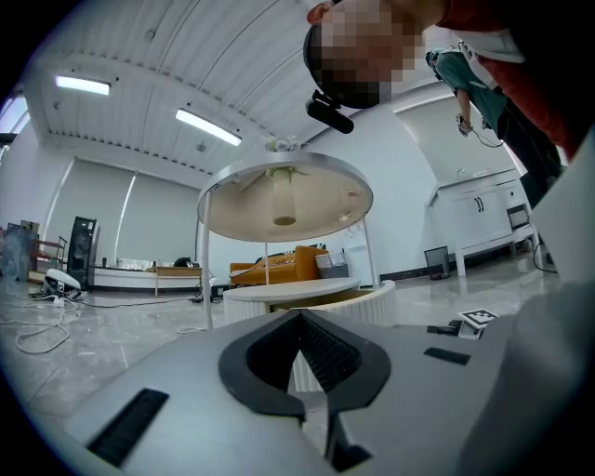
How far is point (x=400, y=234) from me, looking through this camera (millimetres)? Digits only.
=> 1459
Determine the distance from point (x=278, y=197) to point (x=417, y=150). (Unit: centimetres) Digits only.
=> 216.9
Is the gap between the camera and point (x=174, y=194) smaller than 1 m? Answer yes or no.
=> no
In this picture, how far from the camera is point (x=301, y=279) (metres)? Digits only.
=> 1.461
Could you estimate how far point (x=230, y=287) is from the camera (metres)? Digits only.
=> 1.584
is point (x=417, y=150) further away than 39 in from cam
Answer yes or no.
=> yes
